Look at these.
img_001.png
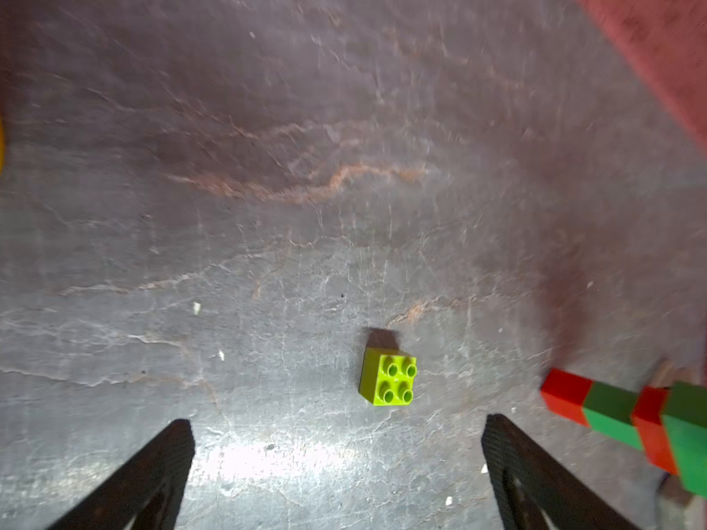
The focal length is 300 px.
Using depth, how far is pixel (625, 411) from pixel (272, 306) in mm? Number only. 313
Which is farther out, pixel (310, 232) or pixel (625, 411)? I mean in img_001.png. pixel (625, 411)
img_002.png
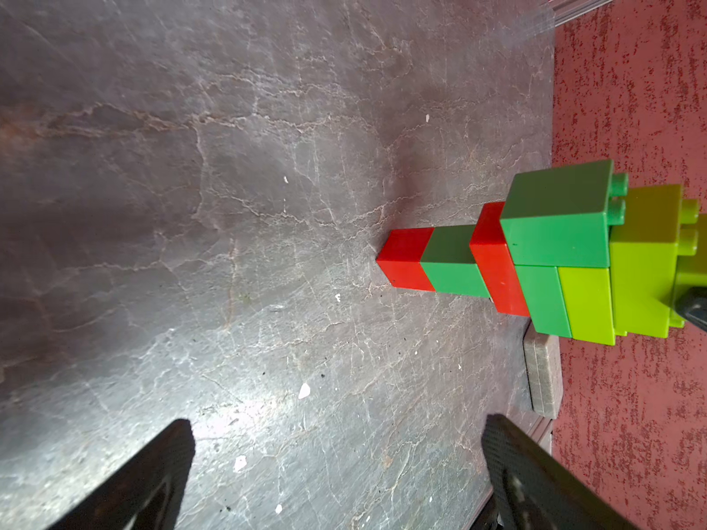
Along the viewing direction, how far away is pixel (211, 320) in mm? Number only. 143
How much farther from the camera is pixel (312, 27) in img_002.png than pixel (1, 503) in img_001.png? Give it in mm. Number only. 59
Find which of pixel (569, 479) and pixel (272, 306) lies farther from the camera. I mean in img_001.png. pixel (272, 306)
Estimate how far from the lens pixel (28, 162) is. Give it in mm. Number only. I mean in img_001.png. 123
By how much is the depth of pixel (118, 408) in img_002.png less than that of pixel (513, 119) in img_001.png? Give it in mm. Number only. 174
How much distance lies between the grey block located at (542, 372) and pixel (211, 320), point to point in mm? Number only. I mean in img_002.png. 543
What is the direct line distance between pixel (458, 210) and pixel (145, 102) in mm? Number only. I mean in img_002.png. 288
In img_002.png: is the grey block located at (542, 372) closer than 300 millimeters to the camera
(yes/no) no
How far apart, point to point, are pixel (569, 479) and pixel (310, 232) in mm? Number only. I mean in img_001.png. 158
